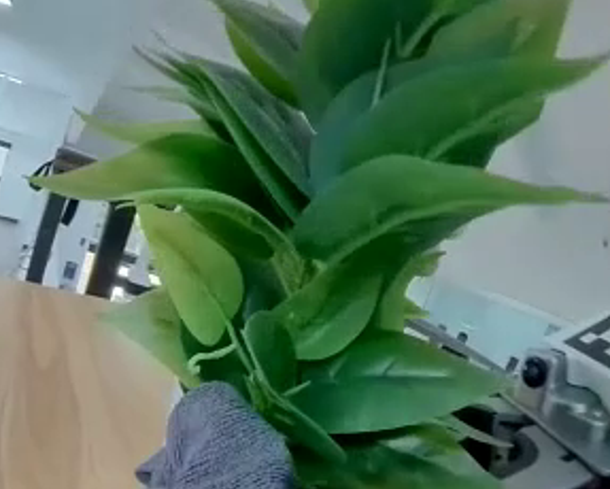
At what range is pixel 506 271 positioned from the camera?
5255mm

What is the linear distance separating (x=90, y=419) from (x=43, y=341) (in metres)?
0.17

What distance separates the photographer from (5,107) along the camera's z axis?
3.50m

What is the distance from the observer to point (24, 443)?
13.1 cm

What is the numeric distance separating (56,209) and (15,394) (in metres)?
0.54

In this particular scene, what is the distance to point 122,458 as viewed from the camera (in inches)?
6.67

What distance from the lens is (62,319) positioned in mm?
377

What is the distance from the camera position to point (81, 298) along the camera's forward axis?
1.689 feet

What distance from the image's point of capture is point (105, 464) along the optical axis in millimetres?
154

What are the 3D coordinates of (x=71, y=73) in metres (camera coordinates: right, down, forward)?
(-3.009, -2.589, 3.686)

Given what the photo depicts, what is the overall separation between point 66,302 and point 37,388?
12.42 inches

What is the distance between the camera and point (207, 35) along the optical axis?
3735 mm

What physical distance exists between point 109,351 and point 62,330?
0.08 m

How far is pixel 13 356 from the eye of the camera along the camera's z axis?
0.735 ft

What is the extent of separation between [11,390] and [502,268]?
20.563 ft

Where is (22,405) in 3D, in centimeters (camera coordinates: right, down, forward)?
(-21.8, 11.4, 16.6)

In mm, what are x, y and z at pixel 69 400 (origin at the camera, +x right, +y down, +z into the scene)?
(-201, 127, 204)
